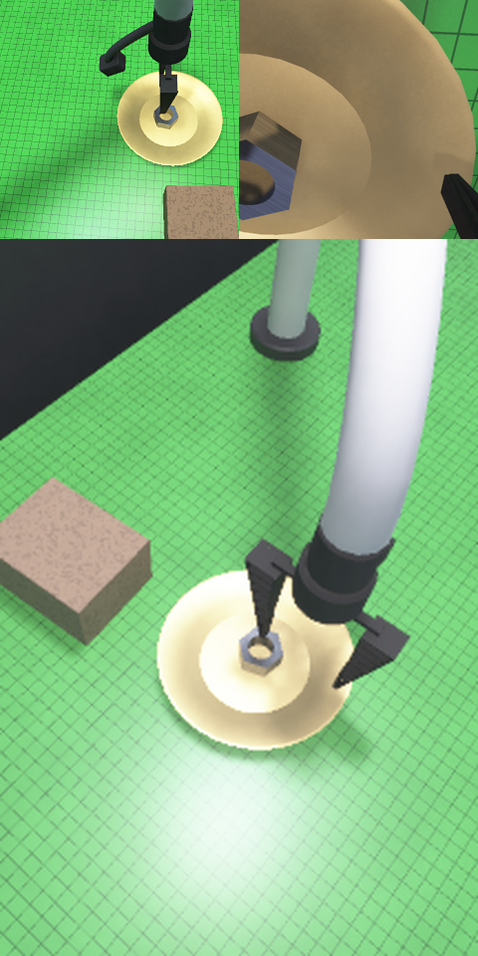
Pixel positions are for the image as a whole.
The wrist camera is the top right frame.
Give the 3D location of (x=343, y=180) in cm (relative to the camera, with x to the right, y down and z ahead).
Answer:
(-0.7, 3.0, 14.5)

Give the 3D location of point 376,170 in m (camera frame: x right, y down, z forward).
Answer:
(0.008, 0.024, 0.140)

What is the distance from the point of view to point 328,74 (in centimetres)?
11.3

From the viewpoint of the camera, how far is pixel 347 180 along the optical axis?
0.475 ft

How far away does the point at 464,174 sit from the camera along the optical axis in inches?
4.87

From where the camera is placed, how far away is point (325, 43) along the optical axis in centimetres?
10.2

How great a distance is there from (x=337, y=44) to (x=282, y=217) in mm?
101

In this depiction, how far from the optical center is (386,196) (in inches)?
5.72

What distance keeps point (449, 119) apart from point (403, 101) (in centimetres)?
1.8

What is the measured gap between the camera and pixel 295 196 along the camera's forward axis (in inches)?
5.88

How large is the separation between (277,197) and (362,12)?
0.079 m

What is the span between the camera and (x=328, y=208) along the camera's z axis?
6.10 inches

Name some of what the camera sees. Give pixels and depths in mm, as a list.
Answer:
- nut [256, 147]: 107 mm
- plate [319, 88]: 118 mm

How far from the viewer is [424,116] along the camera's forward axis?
0.114m
